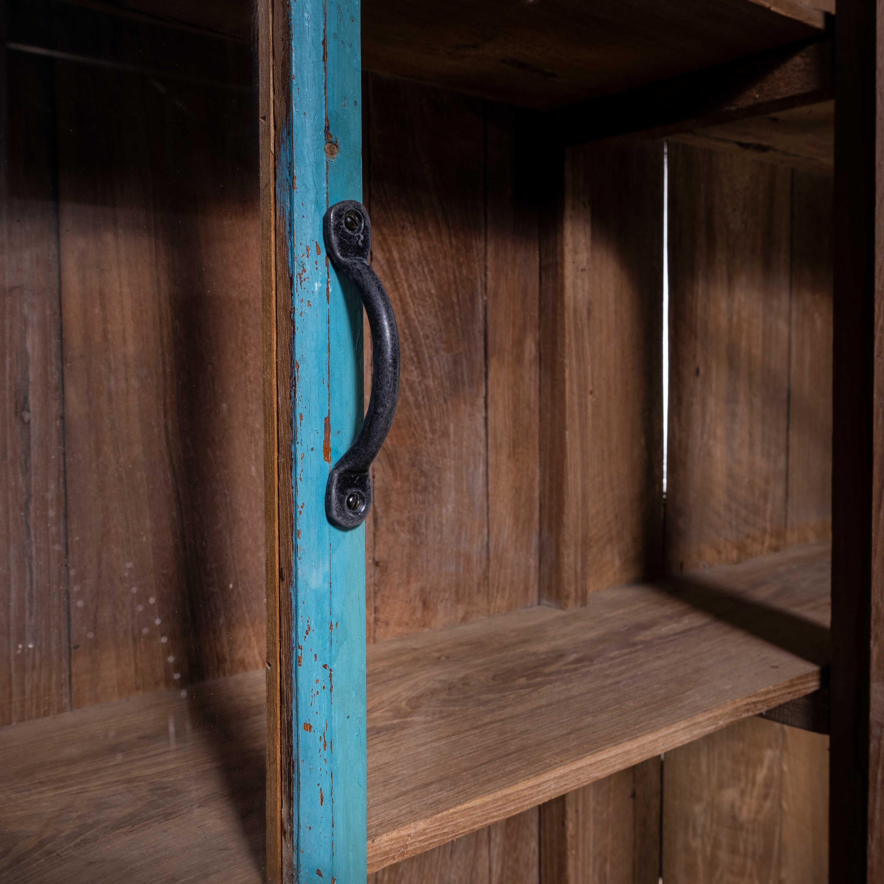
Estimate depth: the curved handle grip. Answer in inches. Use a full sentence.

The image puts the curved handle grip at a depth of 23.0 in.

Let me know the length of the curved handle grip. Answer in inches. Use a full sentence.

Taking its longest dimension, the curved handle grip measures about 5.4 in.

